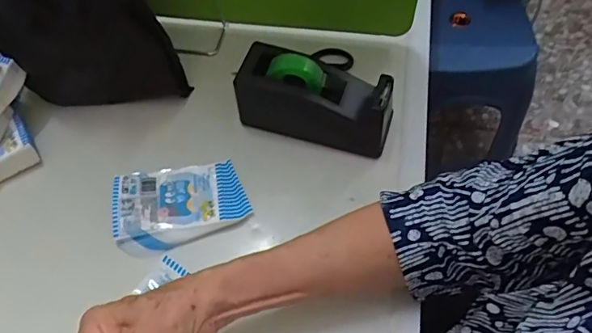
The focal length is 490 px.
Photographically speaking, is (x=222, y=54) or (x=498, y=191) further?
(x=222, y=54)

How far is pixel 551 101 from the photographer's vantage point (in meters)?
1.30

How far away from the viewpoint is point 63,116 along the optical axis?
1.714ft

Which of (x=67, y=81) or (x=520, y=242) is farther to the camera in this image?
(x=67, y=81)

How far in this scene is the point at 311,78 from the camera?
1.481 feet

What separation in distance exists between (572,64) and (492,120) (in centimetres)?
33.9

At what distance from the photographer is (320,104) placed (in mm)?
456

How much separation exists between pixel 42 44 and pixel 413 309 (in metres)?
0.41

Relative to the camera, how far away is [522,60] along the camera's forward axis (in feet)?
2.88

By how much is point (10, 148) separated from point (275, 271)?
31.0 cm

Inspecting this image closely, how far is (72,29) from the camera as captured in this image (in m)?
0.46

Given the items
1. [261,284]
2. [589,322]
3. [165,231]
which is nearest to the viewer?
[589,322]

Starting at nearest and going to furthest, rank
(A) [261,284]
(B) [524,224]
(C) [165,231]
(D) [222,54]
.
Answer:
(B) [524,224] → (A) [261,284] → (C) [165,231] → (D) [222,54]

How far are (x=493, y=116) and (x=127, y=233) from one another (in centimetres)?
107.6

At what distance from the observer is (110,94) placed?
1.713ft

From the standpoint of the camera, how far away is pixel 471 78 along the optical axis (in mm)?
885

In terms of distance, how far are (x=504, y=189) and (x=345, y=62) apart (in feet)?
0.90

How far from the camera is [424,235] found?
0.36m

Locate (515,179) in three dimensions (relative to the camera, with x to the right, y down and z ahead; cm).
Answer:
(14.8, 0.9, 33.2)

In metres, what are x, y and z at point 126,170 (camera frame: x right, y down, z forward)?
(-0.182, 0.004, 0.527)

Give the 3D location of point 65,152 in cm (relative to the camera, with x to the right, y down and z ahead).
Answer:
(-24.0, -1.5, 50.9)

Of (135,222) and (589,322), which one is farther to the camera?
(135,222)

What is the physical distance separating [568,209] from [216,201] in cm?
29.2
